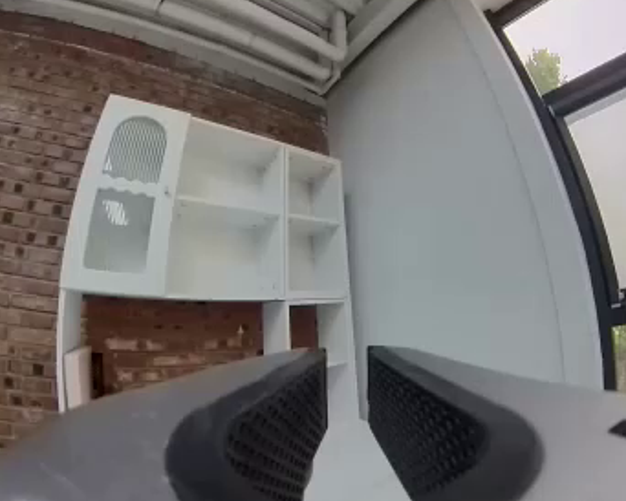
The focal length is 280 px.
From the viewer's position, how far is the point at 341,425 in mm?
1014

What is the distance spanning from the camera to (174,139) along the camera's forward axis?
0.877 meters

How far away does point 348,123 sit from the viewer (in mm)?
1560

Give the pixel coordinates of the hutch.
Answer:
(216,223)

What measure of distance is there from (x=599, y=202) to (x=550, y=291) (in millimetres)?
492

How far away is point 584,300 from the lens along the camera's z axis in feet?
1.793

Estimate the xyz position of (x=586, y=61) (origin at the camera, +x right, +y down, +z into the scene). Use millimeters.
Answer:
(1170, -778, 666)

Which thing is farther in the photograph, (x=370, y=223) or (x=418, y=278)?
(x=370, y=223)

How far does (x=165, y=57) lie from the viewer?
1.212 metres

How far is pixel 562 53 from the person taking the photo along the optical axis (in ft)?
2.450

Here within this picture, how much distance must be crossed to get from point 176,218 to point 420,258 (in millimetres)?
1001

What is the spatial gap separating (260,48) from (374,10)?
0.708 meters

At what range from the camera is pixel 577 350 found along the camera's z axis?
552 millimetres

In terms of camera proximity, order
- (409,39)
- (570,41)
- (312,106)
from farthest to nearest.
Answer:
(312,106) > (409,39) > (570,41)

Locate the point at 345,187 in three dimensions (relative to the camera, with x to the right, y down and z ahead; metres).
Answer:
(0.182, -0.362, 1.544)

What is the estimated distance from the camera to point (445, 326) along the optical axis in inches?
37.76

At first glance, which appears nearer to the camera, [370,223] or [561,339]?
[561,339]

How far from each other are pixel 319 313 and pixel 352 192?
0.668m
